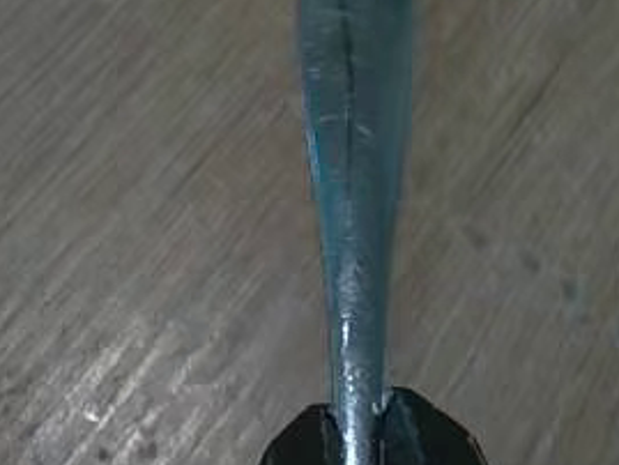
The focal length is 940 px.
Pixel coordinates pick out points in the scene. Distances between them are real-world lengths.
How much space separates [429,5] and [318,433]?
9.9 cm

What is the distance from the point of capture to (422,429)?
3.88 inches

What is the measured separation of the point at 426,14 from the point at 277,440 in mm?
98

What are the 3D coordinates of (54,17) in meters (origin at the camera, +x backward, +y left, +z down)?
(-0.162, 0.044, -0.037)

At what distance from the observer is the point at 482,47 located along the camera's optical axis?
172mm

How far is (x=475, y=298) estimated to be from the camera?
15.1 centimetres

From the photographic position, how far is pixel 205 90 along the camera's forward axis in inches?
6.31

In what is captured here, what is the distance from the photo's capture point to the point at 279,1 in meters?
0.170

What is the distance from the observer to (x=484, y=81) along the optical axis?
168mm

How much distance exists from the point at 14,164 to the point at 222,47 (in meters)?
0.041

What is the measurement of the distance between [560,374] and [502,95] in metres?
0.050

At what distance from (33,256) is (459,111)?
0.247 feet

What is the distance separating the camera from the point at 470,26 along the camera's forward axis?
0.568 feet

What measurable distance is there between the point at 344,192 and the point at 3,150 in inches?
2.22

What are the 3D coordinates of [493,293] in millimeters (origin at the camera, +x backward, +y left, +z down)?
(-152, -29, 10)

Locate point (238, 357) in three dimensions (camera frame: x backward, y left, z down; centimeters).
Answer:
(-14.2, 1.1, 1.9)

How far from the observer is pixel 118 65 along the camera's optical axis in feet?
0.525

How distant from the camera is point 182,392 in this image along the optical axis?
13.8 cm
